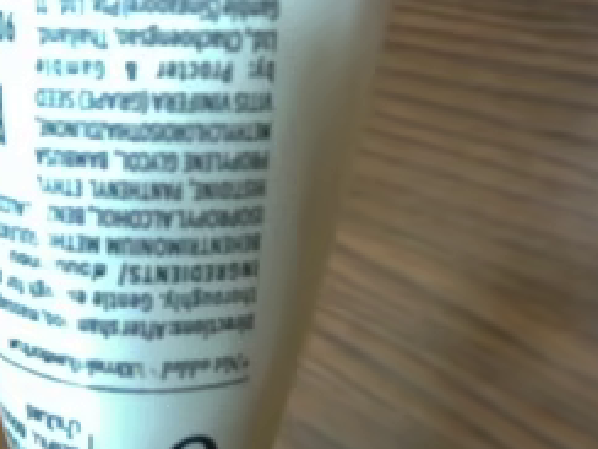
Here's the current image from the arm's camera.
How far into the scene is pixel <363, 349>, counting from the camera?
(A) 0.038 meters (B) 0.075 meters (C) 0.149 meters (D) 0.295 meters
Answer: D
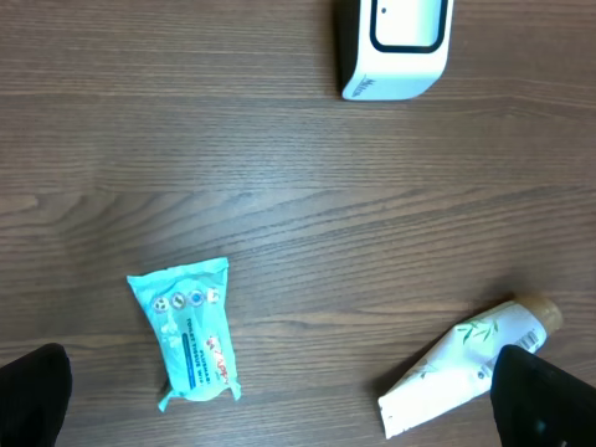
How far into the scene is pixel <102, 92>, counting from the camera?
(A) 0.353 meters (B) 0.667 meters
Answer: A
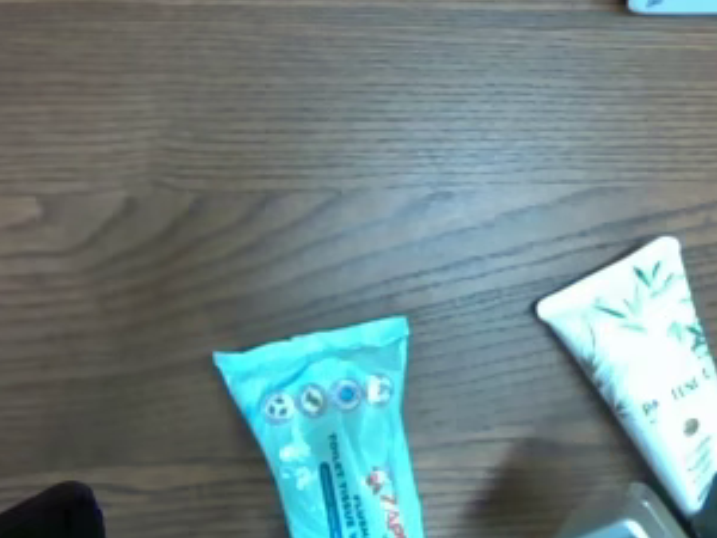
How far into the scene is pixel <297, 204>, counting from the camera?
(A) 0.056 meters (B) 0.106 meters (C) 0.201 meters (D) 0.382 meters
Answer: D
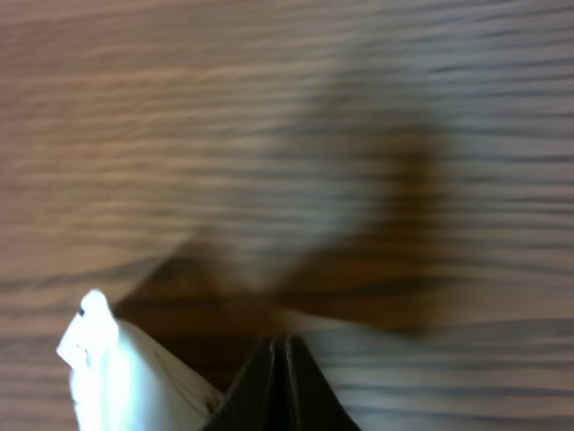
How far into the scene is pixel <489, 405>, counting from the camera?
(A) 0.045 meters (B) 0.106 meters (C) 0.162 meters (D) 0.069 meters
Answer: B
